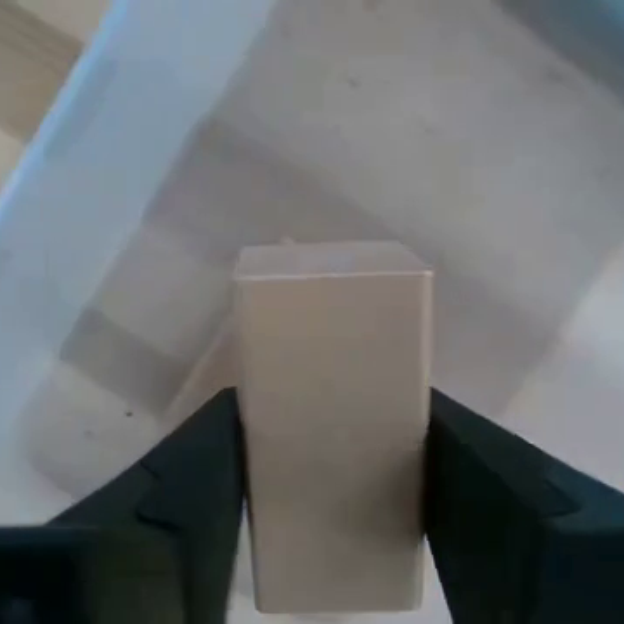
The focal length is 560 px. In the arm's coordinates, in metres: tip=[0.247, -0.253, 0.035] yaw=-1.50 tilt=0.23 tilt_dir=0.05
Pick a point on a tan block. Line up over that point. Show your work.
Tan block: pixel (331, 300)
Spot straight below the gripper: (331, 408)
Gap right in the picture ≈ -0.002 m
Gap up in the picture ≈ 0.023 m
Picture right, in the arm's axes = (cos(yaw), sin(yaw)) = (cos(-1.50), sin(-1.50)) = (0.071, -0.997)
Picture up, in the arm's axes = (-sin(yaw), cos(yaw)) = (0.997, 0.071)
Move = gap right × picture right + gap up × picture up = -0.002 × (0.071, -0.997) + 0.023 × (0.997, 0.071) = (0.023, 0.004) m
Goal = tip + move = (0.247, -0.253) + (0.023, 0.004) = (0.270, -0.249) m
Distance to move = √(0.023² + 0.004²) = 0.023 m
Lined up to begin with (within 0.02 m)? 0.023 ≥ 0.02, so no
